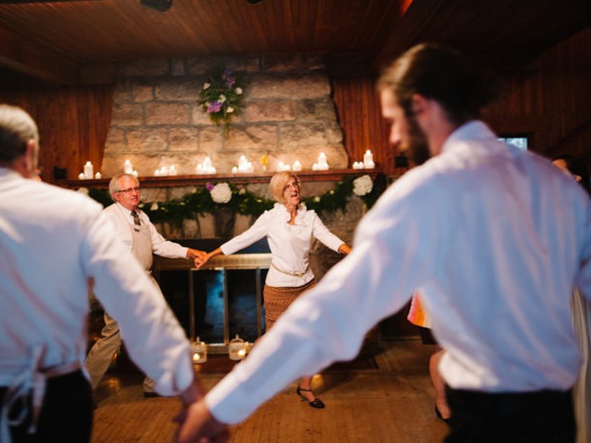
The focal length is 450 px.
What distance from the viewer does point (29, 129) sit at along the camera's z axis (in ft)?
4.15

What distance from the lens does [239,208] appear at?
472 cm

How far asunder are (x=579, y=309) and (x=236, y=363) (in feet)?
9.83

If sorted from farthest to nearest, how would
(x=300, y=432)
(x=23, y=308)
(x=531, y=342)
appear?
(x=300, y=432), (x=23, y=308), (x=531, y=342)

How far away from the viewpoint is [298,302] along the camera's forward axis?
98 cm

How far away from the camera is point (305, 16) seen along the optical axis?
3.95 meters

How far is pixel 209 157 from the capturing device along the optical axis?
196 inches

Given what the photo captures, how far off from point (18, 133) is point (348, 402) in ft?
9.80

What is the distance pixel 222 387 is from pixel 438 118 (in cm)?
80

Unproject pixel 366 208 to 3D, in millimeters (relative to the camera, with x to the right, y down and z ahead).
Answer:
(748, -138, 4794)

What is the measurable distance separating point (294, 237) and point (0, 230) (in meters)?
2.60

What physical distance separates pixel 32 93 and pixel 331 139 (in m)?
3.57

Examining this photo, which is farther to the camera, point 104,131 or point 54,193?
point 104,131

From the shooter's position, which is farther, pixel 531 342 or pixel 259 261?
pixel 259 261

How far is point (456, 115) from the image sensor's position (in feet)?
3.56

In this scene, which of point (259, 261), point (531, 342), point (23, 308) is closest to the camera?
point (531, 342)

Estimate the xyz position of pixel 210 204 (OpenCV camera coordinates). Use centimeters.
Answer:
(-89, -18, 474)

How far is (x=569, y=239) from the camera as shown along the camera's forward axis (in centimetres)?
101

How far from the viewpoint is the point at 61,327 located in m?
1.18

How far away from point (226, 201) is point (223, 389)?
12.3 ft

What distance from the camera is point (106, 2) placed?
3480 mm

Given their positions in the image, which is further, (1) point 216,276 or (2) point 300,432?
(1) point 216,276

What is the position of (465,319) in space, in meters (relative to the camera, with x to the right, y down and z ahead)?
(0.35, 0.20, 0.94)
